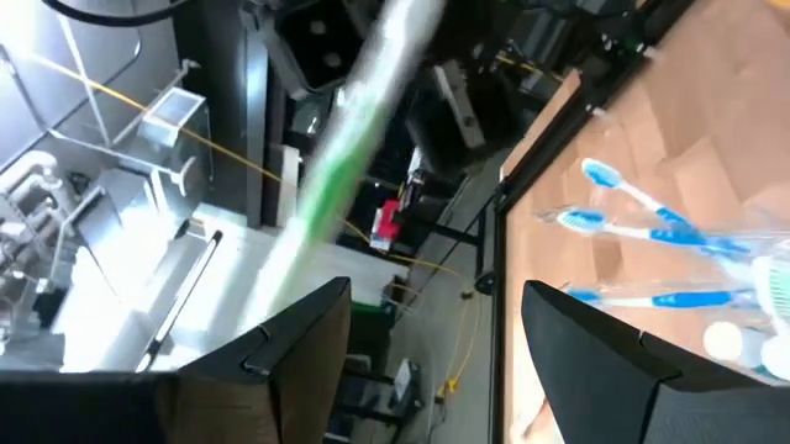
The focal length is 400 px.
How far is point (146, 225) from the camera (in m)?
3.426
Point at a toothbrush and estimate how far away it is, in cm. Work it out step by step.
Position in the image: (585, 221)
Edges: (557, 218), (701, 236)
Size in pixels = √((701 − 557)² + (236 − 218)²) = 145 px
Physical size ≈ 10.5 cm
Distance from the camera = focal length × physical size ÷ size in pixels = 400 × 10.5 ÷ 145 = 29.0 cm
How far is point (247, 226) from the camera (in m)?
5.029
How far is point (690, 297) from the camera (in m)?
0.282
